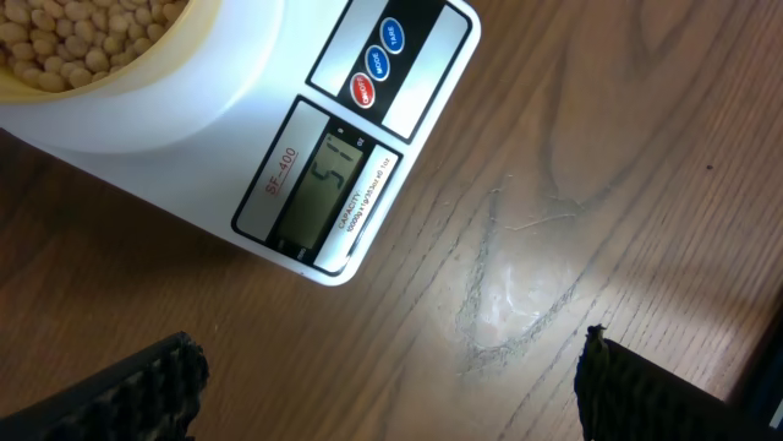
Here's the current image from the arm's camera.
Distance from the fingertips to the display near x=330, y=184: 10.8 cm.
